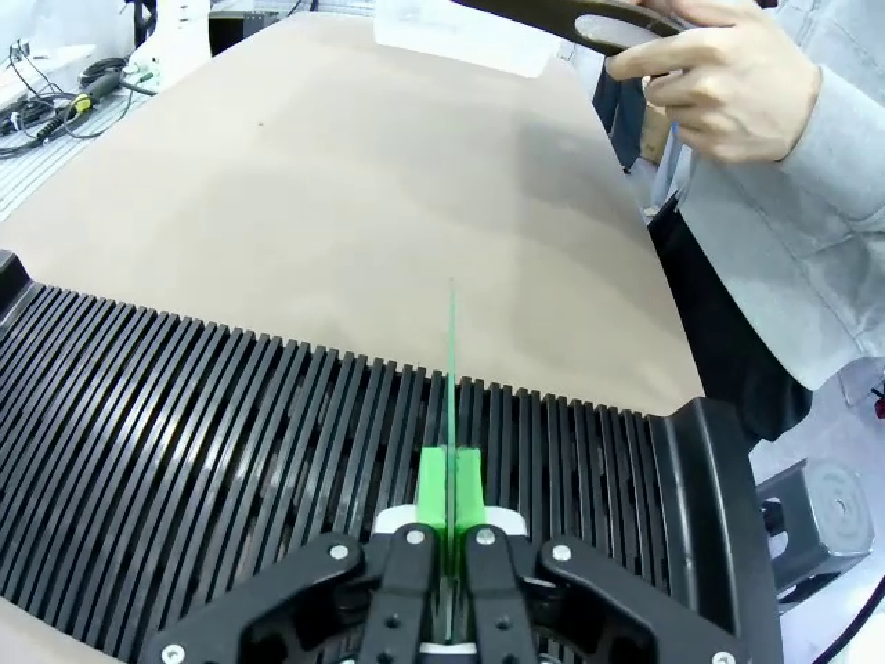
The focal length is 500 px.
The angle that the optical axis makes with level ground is 46°.
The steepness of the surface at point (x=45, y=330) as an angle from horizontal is 2°.
